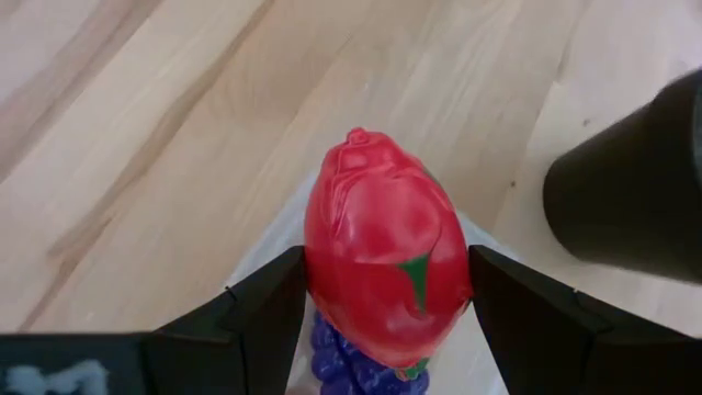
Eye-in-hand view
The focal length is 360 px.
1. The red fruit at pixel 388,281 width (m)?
0.05 metres.
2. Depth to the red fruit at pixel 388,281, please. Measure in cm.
8 centimetres.
